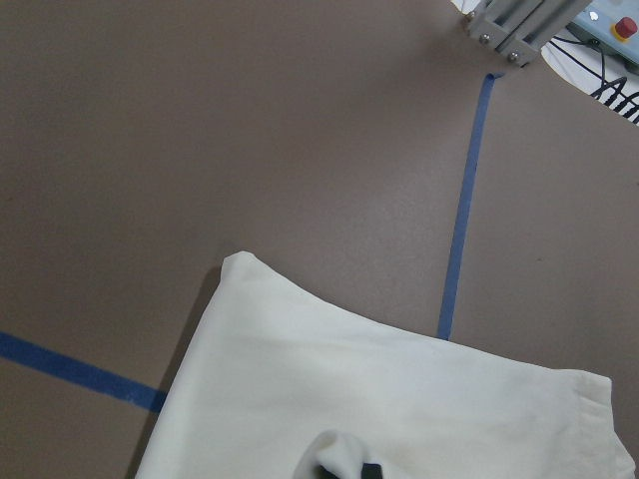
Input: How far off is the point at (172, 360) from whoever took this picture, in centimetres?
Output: roughly 24.1 cm
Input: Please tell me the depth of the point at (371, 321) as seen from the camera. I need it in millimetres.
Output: roughly 289 mm
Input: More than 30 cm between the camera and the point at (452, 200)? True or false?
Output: true
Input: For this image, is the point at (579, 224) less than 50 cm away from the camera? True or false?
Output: true
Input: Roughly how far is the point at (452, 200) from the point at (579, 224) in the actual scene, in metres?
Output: roughly 0.130 m
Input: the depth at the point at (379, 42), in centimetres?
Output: roughly 38.6 cm
